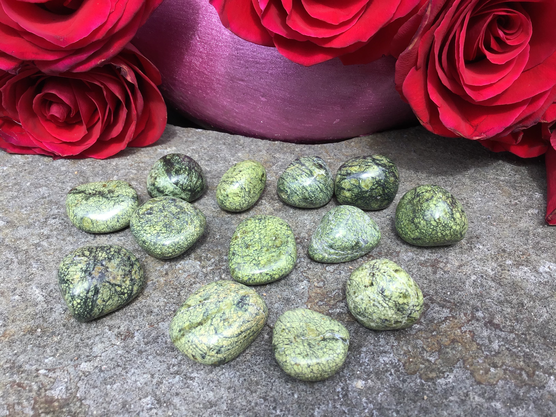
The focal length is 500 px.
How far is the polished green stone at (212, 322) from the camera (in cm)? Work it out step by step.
Edges: (185, 354), (251, 288)
Real size ≈ 2.8 cm
Apparent size = √((251 − 185)² + (354 − 288)²) = 93 px
Depth = focal length × real size ÷ apparent size = 500 × 2.8 ÷ 93 = 15.1 cm
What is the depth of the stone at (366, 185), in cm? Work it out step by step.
Edges: (334, 181), (399, 181)
Real size ≈ 2.8 cm
Apparent size = 399 − 334 = 65 px
Depth = focal length × real size ÷ apparent size = 500 × 2.8 ÷ 65 = 21.5 cm
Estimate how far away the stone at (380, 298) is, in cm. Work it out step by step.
Edges: (346, 295), (422, 295)
Real size ≈ 2.4 cm
Apparent size = 422 − 346 = 76 px
Depth = focal length × real size ÷ apparent size = 500 × 2.4 ÷ 76 = 15.8 cm
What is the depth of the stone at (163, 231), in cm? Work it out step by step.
Edges: (129, 226), (205, 226)
Real size ≈ 2.9 cm
Apparent size = 205 − 129 = 76 px
Depth = focal length × real size ÷ apparent size = 500 × 2.9 ÷ 76 = 19.1 cm
